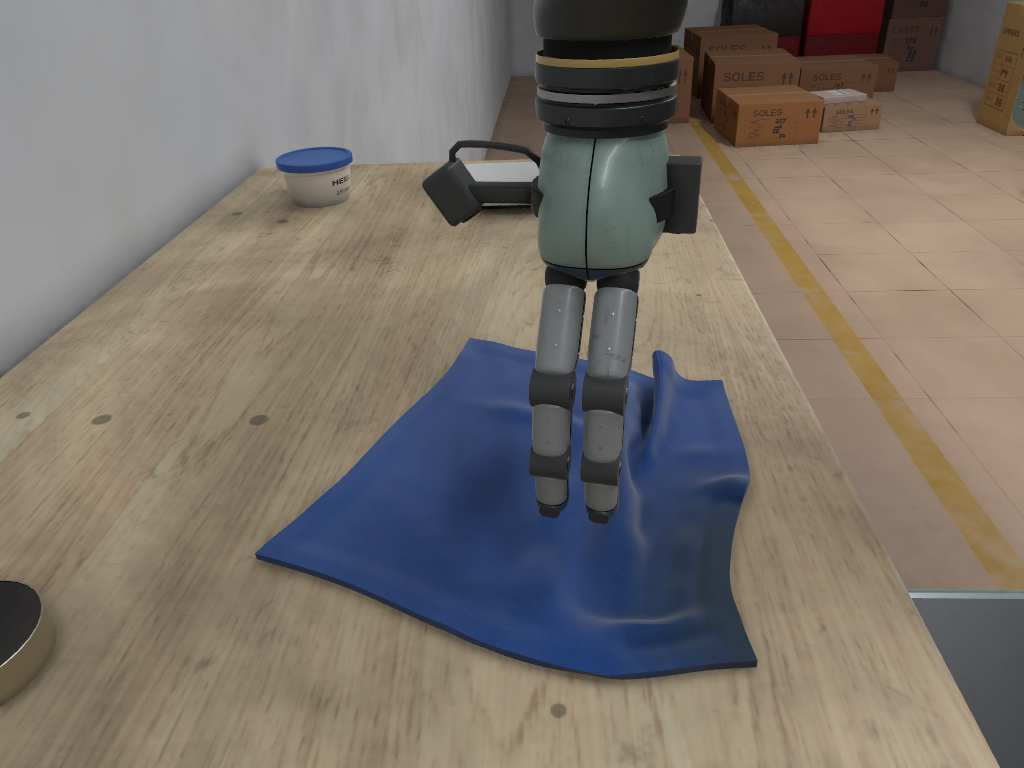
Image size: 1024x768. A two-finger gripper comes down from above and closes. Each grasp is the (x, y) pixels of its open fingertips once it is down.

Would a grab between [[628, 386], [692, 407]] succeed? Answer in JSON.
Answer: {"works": true}

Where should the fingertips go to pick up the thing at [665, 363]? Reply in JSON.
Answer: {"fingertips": [[632, 403], [686, 415]]}

